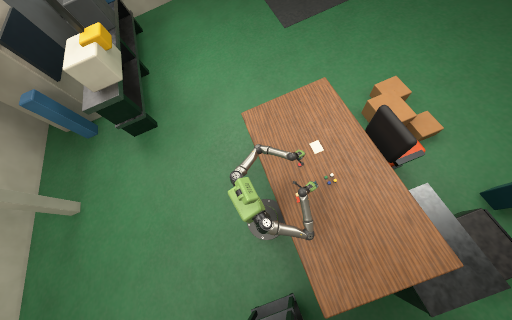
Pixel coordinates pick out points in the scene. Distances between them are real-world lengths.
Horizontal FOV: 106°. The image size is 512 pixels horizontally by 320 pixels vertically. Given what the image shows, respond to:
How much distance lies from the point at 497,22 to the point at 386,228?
13.980ft

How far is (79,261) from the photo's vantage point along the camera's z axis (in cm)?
296.2

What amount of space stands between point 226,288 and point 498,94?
4.552 meters

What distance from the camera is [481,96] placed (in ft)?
8.958

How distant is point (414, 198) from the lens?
1672 millimetres

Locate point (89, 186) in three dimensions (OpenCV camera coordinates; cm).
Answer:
(-300.3, 47.8, 347.4)

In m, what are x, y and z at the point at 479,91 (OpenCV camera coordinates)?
(3.205, -0.982, 2.763)

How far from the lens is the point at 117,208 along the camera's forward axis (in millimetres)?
3188

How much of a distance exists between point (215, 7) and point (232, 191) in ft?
17.527

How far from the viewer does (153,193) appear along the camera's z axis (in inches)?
124.55

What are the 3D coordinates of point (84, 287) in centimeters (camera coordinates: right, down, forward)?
(-248.8, 184.9, 279.4)

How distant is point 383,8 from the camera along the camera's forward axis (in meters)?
3.730

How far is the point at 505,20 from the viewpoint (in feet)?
10.223

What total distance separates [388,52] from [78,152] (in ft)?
20.009

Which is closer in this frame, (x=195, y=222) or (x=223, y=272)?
(x=223, y=272)

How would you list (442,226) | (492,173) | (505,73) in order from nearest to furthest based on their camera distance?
(442,226), (492,173), (505,73)

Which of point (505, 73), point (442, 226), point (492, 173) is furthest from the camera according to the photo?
point (505, 73)

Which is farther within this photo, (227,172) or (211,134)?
(211,134)

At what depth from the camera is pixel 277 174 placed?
198.7cm

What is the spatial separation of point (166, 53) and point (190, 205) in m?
3.723

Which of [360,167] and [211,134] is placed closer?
[360,167]

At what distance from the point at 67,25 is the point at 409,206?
727.1cm

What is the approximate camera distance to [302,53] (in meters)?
3.695
